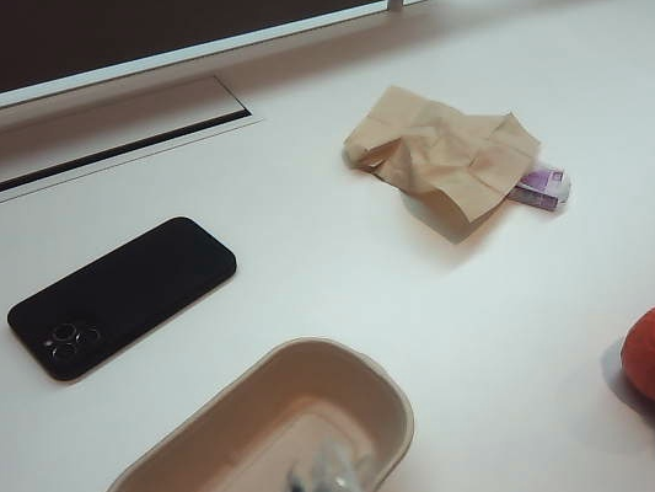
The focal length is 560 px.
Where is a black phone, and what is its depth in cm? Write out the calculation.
Position in the image: (90, 314)
Edges: (29, 351), (216, 239)
Apparent span = sqrt((216 - 29)^2 + (351 - 239)^2) = 218 px
Actual span: about 16.5 cm
Depth = focal length * actual span / apparent span = 560 * 16.5 / 218 = 42.4 cm
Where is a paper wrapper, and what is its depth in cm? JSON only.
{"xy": [415, 142], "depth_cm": 58.3}
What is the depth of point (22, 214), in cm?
50.5
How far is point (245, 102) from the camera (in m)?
0.648
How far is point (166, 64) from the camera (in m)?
0.684
